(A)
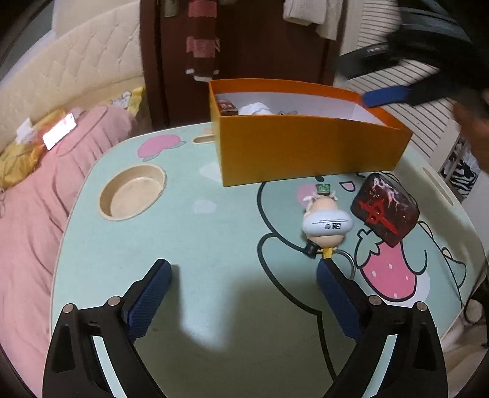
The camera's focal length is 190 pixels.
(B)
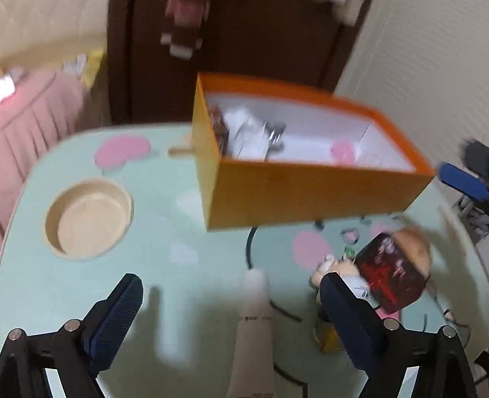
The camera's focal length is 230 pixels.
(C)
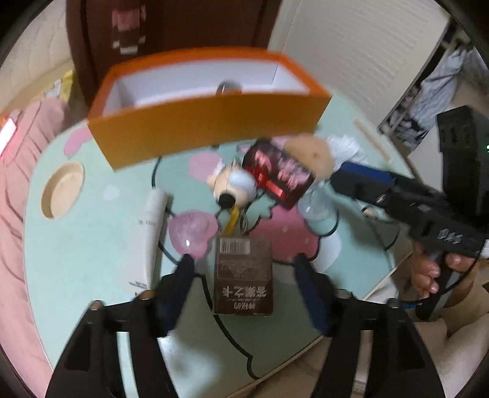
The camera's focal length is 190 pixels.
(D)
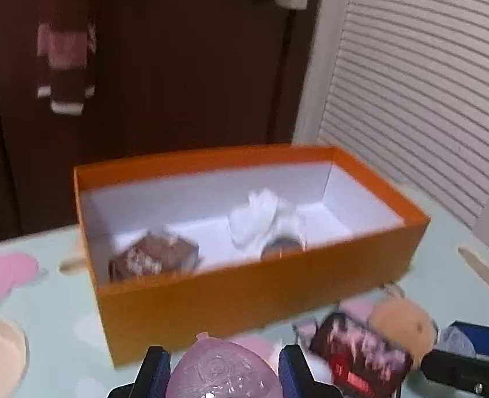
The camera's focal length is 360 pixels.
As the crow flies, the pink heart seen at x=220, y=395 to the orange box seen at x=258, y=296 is 105 mm.
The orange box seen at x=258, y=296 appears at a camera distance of 198 mm.
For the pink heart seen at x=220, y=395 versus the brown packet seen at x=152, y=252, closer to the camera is the pink heart.
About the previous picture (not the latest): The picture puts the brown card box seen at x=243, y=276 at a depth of 119 mm.
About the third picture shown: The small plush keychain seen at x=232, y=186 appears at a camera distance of 137 mm.
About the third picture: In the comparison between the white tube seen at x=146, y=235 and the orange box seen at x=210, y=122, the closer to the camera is the white tube.
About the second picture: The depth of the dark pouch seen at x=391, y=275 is 135 mm.
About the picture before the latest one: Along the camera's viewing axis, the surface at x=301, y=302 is 135 mm out.
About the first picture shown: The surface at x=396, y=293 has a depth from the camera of 100 mm.
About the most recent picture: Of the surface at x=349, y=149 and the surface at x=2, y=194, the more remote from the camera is the surface at x=349, y=149.
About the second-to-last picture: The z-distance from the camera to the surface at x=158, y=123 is 131 mm.
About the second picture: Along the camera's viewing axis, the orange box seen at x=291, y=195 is 157 mm out.
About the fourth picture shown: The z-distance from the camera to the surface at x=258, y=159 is 303 mm.
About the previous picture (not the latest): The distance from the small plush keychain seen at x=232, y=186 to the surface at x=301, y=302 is 107 mm.
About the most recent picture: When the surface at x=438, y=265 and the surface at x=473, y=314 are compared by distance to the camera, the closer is the surface at x=473, y=314.
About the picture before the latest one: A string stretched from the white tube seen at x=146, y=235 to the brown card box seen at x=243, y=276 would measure 75 mm.
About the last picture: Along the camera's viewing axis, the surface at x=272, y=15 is 771 mm out.
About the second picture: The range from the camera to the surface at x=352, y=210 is 196 mm.
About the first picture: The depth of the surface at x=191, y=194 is 159 mm.
